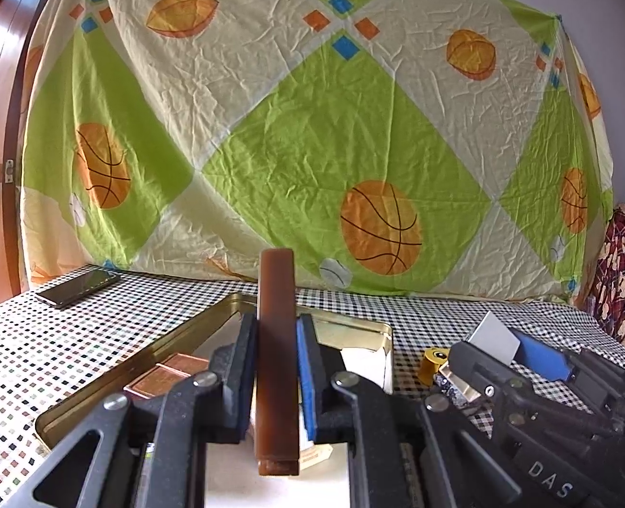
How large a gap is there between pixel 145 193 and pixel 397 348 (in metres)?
0.471

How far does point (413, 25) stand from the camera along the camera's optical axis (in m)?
0.401

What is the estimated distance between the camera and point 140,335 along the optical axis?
0.301 m

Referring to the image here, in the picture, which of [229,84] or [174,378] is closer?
[174,378]

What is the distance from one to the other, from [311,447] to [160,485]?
15.1cm

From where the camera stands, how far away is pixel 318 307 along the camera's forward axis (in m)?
0.464

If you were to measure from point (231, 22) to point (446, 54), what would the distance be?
1.304 ft

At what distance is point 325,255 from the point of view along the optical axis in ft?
1.639

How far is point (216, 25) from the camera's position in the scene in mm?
373

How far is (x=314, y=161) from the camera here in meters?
0.448

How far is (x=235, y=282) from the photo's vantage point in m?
0.512

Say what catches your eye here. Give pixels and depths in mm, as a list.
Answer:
- basketball sheet (309, 137): 436 mm
- gold tin (207, 328): 301 mm

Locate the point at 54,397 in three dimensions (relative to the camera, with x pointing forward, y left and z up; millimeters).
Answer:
(158, 221, -131)

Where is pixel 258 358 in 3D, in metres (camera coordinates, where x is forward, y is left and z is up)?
(0.104, 0.020, -0.039)

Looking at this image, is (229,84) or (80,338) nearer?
(80,338)

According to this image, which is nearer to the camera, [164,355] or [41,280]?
[164,355]

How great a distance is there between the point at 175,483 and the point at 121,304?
0.409 meters

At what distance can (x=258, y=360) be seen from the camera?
0.340 feet
